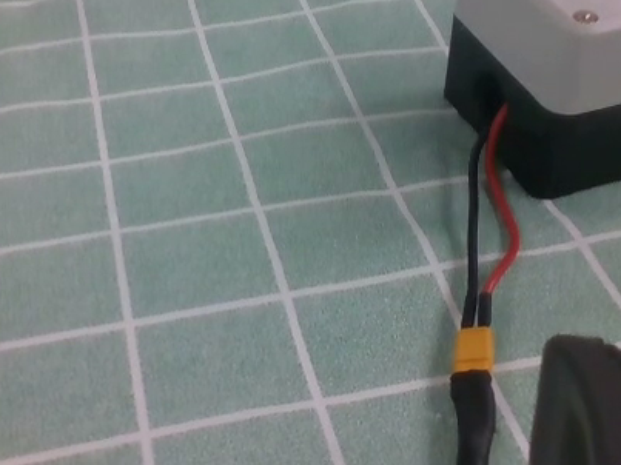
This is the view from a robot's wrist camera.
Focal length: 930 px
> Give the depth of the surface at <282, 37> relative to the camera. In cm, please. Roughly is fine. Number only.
39
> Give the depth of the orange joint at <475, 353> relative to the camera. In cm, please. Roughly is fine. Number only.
26
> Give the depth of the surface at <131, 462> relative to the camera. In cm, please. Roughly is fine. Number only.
24
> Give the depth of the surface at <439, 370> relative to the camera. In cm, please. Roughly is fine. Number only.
27
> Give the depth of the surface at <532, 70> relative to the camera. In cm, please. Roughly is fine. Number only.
30
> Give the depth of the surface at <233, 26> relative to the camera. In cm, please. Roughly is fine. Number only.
40
